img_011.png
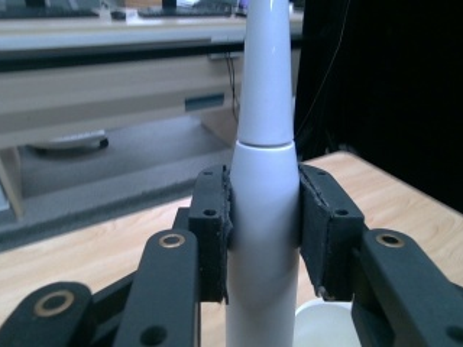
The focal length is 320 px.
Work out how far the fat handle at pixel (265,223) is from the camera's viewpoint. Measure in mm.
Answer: 92 millimeters
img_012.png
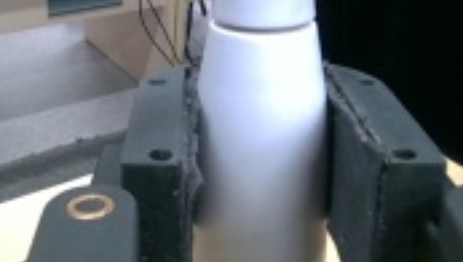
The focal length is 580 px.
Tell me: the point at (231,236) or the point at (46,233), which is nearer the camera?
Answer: the point at (46,233)
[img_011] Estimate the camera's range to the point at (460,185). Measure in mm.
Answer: 942 millimeters
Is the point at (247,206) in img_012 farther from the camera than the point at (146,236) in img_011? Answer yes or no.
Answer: no
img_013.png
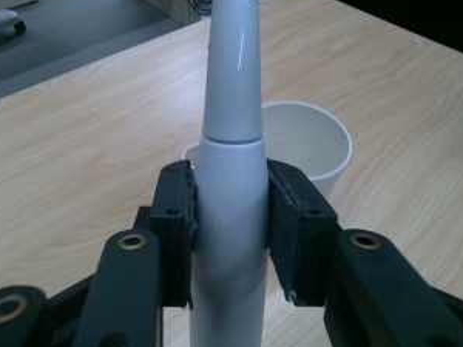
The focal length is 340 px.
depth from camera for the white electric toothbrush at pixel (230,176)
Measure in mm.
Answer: 90 millimeters
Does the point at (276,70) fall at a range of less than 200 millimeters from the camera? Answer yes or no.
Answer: no
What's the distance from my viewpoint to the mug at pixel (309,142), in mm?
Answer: 277 millimeters
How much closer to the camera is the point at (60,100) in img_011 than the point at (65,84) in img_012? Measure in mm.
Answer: 658 millimeters
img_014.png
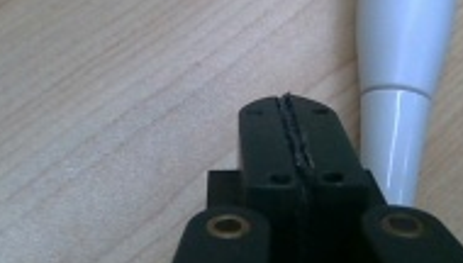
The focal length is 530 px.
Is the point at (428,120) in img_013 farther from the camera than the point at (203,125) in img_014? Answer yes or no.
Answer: yes
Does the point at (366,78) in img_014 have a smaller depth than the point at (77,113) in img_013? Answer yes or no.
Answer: yes
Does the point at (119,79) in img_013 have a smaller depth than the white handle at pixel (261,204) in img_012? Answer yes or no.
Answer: no
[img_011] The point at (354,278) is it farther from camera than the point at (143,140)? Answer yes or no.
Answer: no
